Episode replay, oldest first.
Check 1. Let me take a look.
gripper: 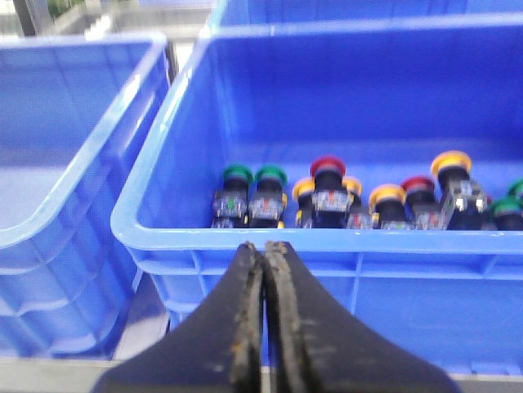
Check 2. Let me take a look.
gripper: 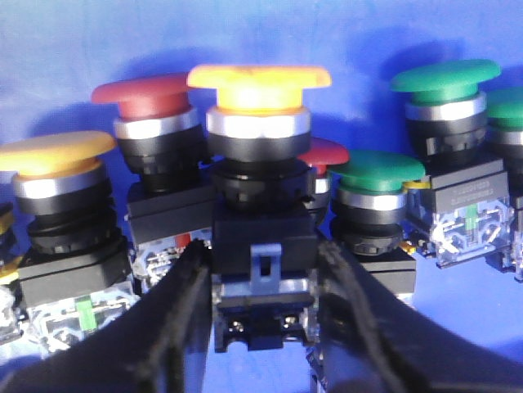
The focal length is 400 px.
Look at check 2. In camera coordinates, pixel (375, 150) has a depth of 18.5 centimeters.
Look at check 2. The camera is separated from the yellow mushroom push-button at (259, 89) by 10.4 centimeters.
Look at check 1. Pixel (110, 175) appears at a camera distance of 32.3 centimeters.
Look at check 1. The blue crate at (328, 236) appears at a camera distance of 21.9 centimeters.
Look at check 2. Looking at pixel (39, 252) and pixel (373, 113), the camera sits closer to pixel (39, 252).
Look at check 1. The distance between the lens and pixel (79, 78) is 47.4 centimeters.
